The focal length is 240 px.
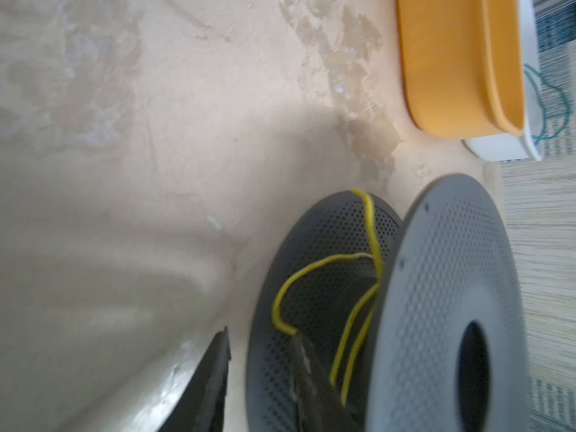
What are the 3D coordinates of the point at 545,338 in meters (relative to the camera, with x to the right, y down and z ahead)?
(0.523, 0.234, 0.570)

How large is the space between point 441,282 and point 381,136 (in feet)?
0.470

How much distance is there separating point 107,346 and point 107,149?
69 mm

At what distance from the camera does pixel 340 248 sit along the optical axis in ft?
0.541

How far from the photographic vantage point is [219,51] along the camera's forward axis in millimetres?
117

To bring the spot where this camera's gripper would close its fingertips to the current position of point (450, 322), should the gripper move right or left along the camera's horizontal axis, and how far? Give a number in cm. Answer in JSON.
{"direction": "right", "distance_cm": 8.4}

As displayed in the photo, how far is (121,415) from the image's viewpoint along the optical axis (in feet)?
0.283

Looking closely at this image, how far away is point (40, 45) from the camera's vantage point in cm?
7.1

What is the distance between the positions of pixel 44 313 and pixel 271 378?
0.340ft

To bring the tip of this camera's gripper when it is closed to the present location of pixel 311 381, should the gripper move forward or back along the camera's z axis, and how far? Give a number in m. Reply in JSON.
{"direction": "back", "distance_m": 0.020}

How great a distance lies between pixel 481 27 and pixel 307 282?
22.5cm

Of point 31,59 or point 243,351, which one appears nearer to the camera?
point 31,59

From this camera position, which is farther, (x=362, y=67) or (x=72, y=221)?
(x=362, y=67)

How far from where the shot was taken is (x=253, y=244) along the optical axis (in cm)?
12.8

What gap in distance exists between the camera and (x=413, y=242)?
10.4 centimetres

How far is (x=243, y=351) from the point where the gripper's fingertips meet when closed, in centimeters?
3.5

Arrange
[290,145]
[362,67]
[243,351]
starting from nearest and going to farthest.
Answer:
[243,351] < [290,145] < [362,67]

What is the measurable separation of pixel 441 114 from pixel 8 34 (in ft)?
0.951

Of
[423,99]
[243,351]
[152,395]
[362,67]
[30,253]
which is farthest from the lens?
[423,99]

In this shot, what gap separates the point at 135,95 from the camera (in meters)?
0.091

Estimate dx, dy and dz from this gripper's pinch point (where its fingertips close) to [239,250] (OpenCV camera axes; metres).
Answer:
(-0.014, -0.032, 0.027)

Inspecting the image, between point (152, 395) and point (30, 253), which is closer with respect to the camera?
point (30, 253)

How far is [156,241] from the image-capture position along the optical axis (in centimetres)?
9.5

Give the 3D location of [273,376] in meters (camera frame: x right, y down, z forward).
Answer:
(-0.009, 0.078, 0.129)

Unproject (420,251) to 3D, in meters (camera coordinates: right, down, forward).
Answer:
(0.054, 0.013, 0.107)

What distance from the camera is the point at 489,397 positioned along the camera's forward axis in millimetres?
144

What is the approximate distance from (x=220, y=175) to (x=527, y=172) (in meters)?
0.707
